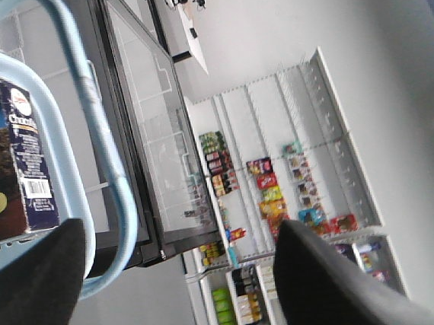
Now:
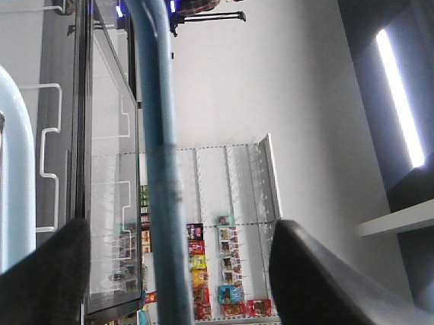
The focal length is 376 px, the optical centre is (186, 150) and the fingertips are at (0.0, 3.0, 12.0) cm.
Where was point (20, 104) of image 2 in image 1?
[39, 81]
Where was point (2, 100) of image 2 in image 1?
[26, 82]
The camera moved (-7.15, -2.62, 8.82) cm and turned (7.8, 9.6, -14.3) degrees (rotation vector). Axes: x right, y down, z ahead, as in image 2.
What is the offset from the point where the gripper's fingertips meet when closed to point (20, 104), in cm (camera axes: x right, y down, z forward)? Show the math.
In image 1: (39, 81)
Lens distortion: small
Corrected for the turn = (39, 81) rotated by (-7.8, -9.6, 14.3) degrees = (-17, 85)
Shift in x = -17 - 20 = -37 px
Pixels from centre = -17 - 186 = -203 px
Depth = (focal length * move right - pixels from centre * move ahead) / shift = (376 * (-7.15) - (-203) * 8.82) / (-37) = (-2688.4 - (-1790.46)) / (-37) = -897.94 / (-37) = 24.3 cm
Right of the camera = (x - centre x) * depth / focal length = (20 - 186) * 24.3 / 376 = -10.7 cm
Down from the camera = (y - centre y) * depth / focal length = (104 - 150) * 24.3 / 376 = -3.0 cm
Offset = (right, down, depth) - fingertips = (-10.7, -3.0, 24.3) - (0.0, 3.0, 12.0) = (-10.7, -6.0, 12.3) cm
Between the fingers? no
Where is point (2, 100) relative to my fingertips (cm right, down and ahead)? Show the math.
In image 1: (26, 82)
Lens distortion: small
Corrected for the turn = (26, 82) rotated by (-7.8, -9.6, 14.3) degrees = (-32, 82)
Shift in x = -32 - 2 = -34 px
Pixels from centre = -32 - 186 = -218 px
Depth = (focal length * move right - pixels from centre * move ahead) / shift = (376 * (-7.15) - (-218) * 8.82) / (-34) = (-2688.4 - (-1922.76)) / (-34) = -765.64 / (-34) = 22.5 cm
Right of the camera ≈ -10.9 cm
Down from the camera ≈ -2.9 cm
Offset = (right, down, depth) - fingertips = (-10.9, -2.9, 22.5) - (0.0, 3.0, 12.0) = (-10.9, -5.9, 10.5) cm
Between the fingers? no
